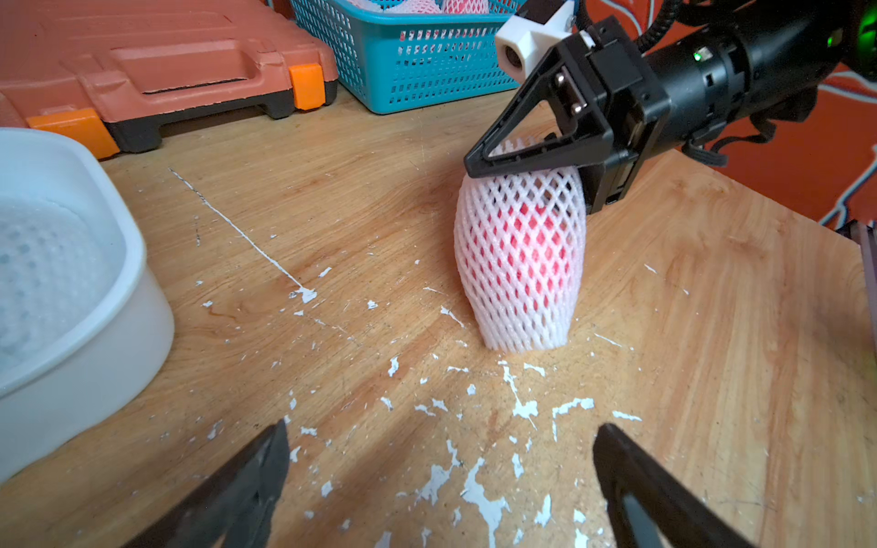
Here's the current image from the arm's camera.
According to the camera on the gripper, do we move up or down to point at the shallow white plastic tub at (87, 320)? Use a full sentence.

To be aimed dead at the shallow white plastic tub at (87, 320), I should move in my camera view up.

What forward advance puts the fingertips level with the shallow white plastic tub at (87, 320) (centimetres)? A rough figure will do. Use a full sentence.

Along the tool axis, the shallow white plastic tub at (87, 320) sits beyond the tool tip by 3cm.

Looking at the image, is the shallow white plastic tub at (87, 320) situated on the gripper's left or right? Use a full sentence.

In the photo, the shallow white plastic tub at (87, 320) is found to the left of the gripper.

